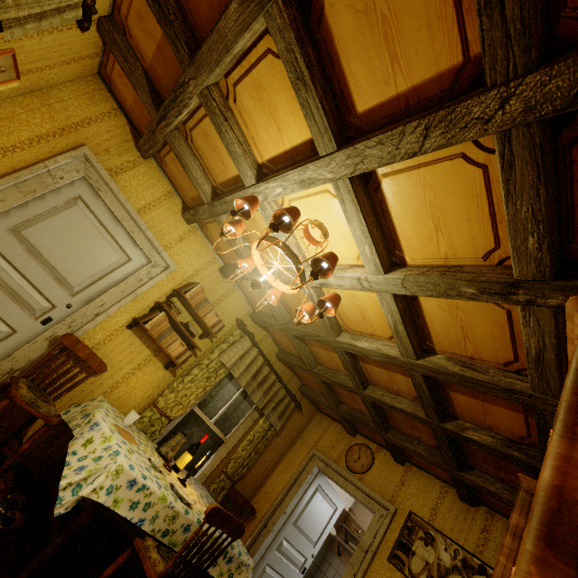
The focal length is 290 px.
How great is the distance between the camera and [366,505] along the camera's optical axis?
3828 mm

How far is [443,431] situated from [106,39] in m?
4.48

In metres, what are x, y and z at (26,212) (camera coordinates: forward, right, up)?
(2.77, -2.52, 0.73)

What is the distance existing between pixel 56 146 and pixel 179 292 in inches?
72.4

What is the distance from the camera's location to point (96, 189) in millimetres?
3055

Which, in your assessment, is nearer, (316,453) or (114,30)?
(114,30)

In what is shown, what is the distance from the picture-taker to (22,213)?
108 inches

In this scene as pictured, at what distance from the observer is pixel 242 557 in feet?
9.24

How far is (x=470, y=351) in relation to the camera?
2021 millimetres

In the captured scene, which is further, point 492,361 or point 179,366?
point 179,366

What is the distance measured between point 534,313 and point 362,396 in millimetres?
2323

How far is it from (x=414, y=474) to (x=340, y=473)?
3.36 ft

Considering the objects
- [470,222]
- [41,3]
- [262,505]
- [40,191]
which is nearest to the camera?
[470,222]

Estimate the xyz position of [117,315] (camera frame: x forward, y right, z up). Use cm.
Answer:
(326, -193, -30)

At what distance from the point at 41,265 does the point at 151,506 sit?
96.8 inches

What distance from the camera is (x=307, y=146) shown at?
6.07 feet

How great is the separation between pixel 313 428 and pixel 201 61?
524 cm

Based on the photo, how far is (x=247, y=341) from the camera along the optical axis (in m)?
4.08

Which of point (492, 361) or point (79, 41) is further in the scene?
point (79, 41)

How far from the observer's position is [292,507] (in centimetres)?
432

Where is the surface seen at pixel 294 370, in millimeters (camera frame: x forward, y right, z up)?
(4926, 100, -1393)

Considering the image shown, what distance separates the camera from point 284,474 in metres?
4.70

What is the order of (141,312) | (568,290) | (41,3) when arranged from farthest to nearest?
(141,312)
(41,3)
(568,290)
